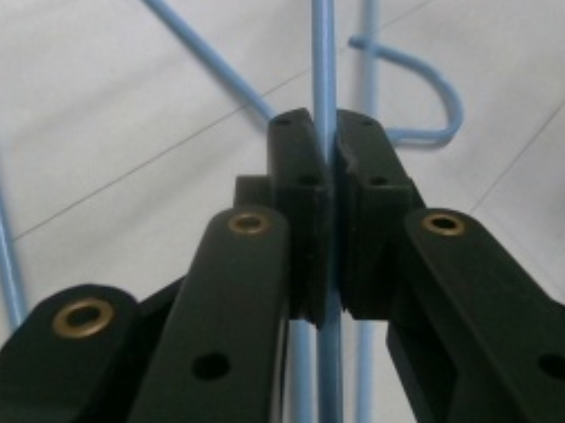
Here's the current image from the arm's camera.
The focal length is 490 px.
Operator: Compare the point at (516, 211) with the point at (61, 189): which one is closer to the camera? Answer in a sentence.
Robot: Checking the point at (516, 211) against the point at (61, 189), the one with less depth is the point at (61, 189).
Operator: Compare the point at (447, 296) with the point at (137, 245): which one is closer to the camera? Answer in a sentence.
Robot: Checking the point at (447, 296) against the point at (137, 245), the one with less depth is the point at (447, 296).
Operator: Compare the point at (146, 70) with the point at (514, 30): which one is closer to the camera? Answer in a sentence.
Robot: Checking the point at (146, 70) against the point at (514, 30), the one with less depth is the point at (146, 70).
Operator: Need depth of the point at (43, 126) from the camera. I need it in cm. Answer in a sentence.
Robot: In camera coordinates, the point at (43, 126) has a depth of 15 centimetres.
